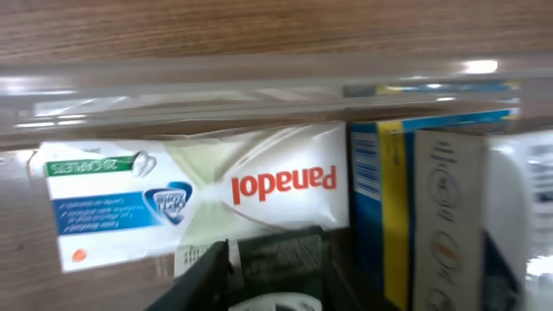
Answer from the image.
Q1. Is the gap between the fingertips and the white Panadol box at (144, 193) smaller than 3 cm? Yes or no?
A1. No

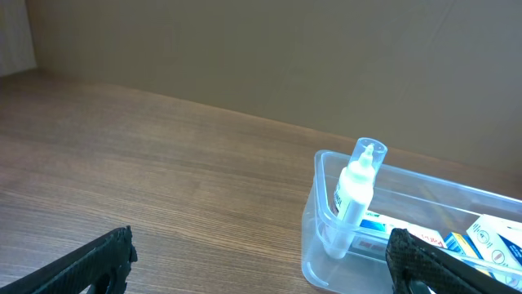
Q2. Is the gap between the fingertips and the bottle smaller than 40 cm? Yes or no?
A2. Yes

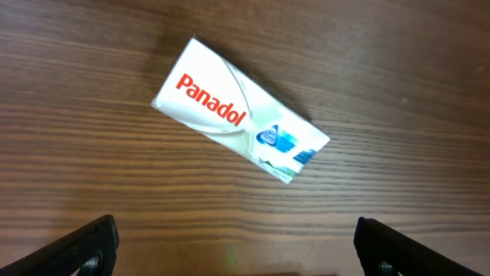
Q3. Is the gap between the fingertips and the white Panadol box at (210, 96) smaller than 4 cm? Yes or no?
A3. No

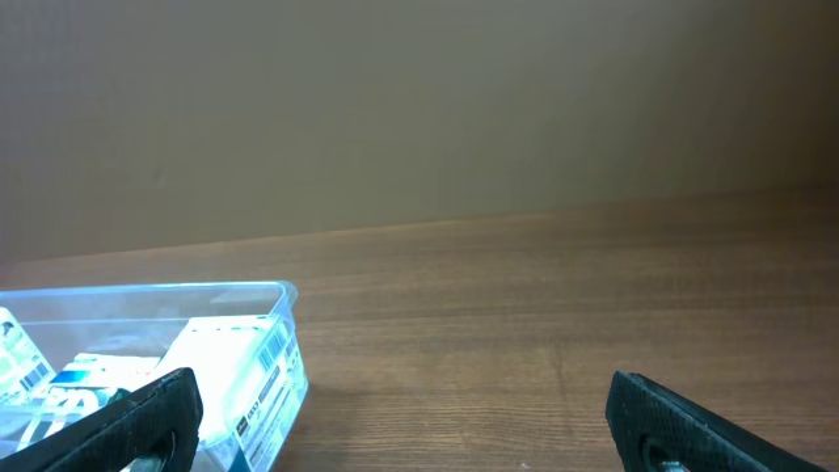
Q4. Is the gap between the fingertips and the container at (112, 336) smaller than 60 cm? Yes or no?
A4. Yes

